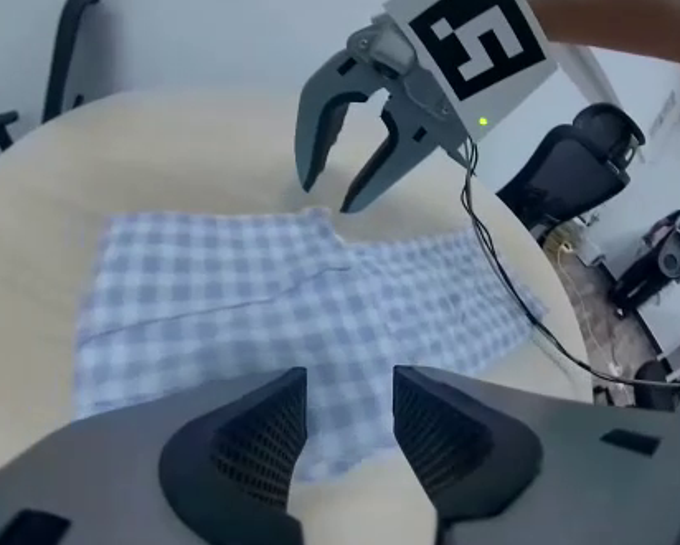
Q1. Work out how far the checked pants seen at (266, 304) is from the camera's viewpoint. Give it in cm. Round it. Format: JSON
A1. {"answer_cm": 20}

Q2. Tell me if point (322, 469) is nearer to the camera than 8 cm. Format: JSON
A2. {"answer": false}

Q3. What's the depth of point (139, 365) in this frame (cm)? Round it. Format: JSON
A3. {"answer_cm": 14}

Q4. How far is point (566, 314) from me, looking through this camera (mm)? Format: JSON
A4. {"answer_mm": 312}

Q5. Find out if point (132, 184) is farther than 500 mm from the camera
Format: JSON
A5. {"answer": false}

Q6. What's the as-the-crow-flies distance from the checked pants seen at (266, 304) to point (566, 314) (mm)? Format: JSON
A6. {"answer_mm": 434}

